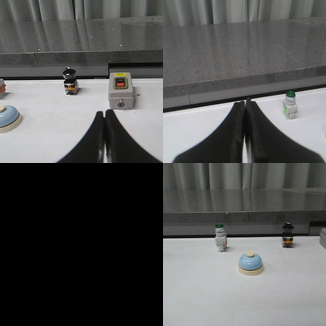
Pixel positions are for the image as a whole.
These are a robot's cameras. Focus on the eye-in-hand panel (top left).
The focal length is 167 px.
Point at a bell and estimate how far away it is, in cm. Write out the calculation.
Pixel: (5, 118)
Edges: (9, 105), (9, 130)
Size in the image = 130 - 105 = 25 px
True size ~ 5.5 cm
Depth = focal length * true size / size in the image = 167 * 5.5 / 25 = 36.7 cm
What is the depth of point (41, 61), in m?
0.518
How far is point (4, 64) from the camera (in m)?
0.534
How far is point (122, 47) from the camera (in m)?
0.509
